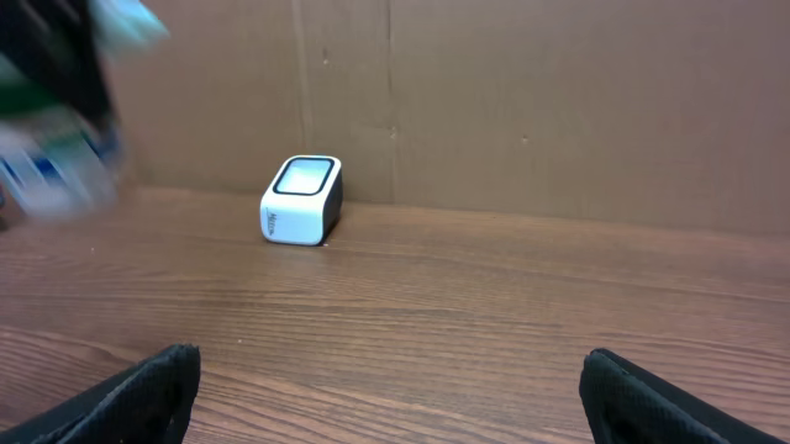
If we only count the gripper's forward direction, how far is the scanner from the fingertips, in meters? Round it. approx. 0.41 m
Test item: indicate whether the scanner is located left or right of the gripper. left
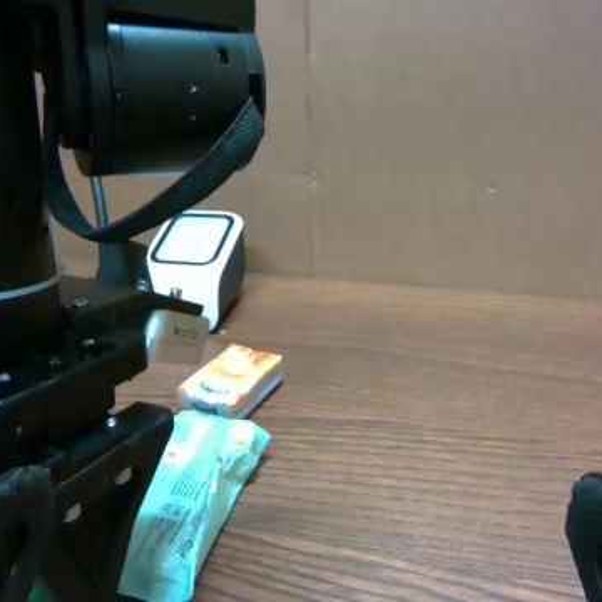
If we only count the gripper's forward direction, how far is the small orange box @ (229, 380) from the fingertips, in meters? Round it. approx. 0.27 m
Test item: indicate whether the small orange box is located left or right of the gripper. left
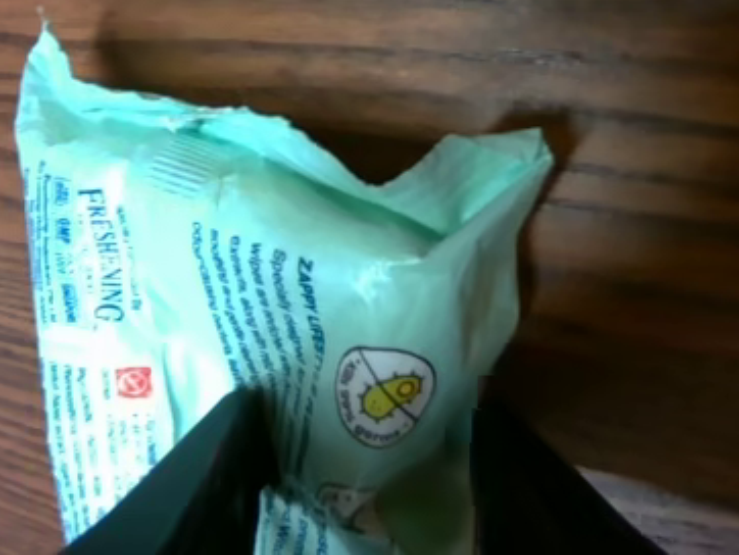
Test item: indicate whether the green packet is located left or right of the gripper. left
